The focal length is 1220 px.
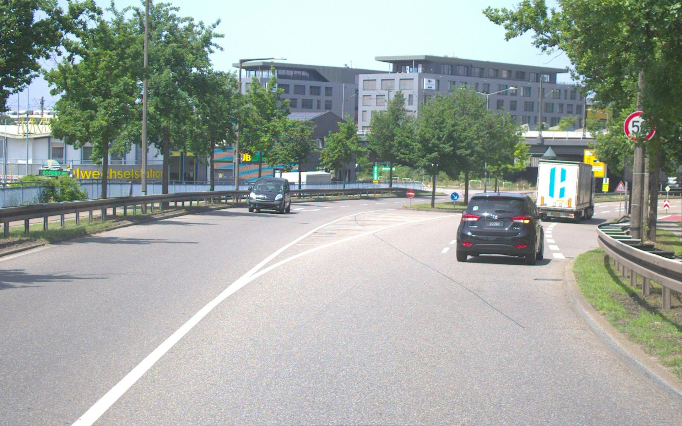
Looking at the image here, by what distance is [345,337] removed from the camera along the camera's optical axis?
12.6 m

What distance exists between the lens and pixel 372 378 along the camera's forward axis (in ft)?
32.3

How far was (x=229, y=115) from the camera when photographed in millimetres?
54821

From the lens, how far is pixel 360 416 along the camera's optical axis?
824cm

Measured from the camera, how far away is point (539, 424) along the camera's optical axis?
8.09 meters

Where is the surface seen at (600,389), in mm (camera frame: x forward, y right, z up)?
(9669, 2083, -1431)

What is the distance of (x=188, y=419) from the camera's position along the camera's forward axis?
7.99m

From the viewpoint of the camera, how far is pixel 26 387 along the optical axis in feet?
29.8

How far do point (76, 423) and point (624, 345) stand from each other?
5.91 metres

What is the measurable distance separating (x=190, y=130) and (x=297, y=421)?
154 feet

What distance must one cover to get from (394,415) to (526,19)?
21.1m

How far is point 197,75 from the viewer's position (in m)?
52.6

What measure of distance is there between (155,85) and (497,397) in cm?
3802

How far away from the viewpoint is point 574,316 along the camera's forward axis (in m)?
15.5

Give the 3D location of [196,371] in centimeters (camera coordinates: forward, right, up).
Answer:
(1004, -118, -134)

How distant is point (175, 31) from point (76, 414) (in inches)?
1826

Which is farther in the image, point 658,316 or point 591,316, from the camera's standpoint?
point 591,316

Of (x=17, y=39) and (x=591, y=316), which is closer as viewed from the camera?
(x=591, y=316)

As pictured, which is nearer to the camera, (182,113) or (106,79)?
(106,79)

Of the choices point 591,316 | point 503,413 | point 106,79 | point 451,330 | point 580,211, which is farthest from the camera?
point 580,211

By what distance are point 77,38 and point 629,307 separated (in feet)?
59.7

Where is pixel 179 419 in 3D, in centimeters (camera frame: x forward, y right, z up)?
(799, -104, -138)

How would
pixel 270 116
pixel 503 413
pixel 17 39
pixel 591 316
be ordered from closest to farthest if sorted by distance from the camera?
pixel 503 413 < pixel 591 316 < pixel 17 39 < pixel 270 116
